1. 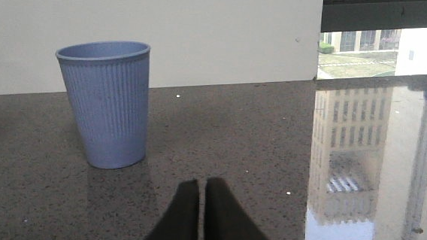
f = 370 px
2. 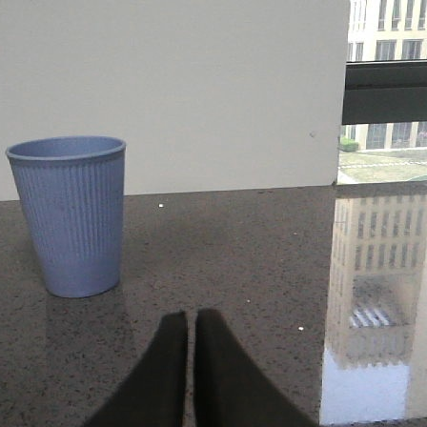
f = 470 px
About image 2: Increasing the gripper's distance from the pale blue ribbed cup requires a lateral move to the right.
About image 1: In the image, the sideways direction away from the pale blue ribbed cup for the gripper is right.
